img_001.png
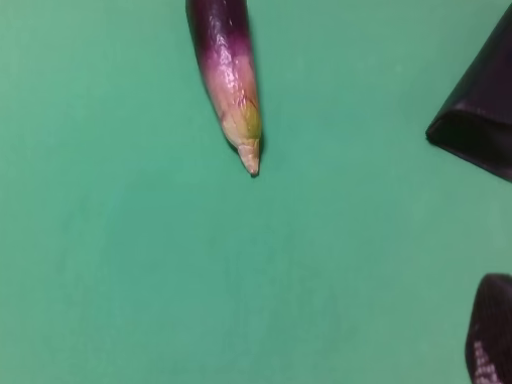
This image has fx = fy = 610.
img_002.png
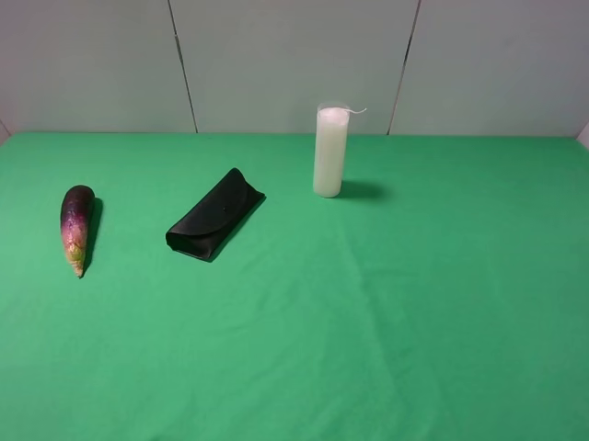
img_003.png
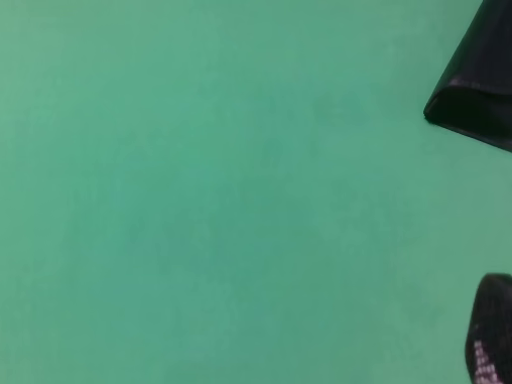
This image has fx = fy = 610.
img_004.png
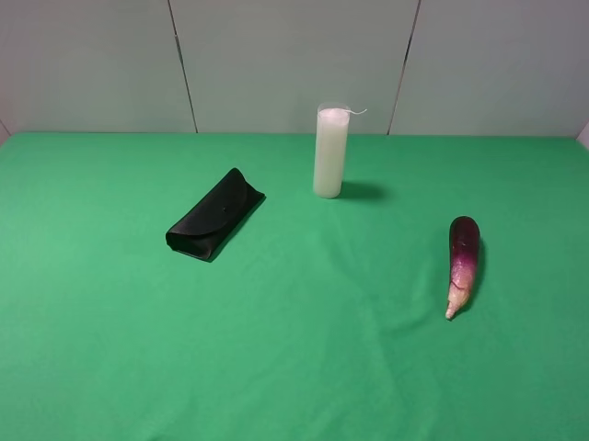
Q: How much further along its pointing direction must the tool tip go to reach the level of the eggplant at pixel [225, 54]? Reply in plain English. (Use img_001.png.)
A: The eggplant at pixel [225, 54] is 0.308 m ahead.
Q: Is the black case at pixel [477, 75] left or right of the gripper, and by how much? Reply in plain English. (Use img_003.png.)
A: Around 0.185 m to the right.
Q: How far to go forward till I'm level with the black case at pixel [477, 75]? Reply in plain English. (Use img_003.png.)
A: Around 0.299 m to go.
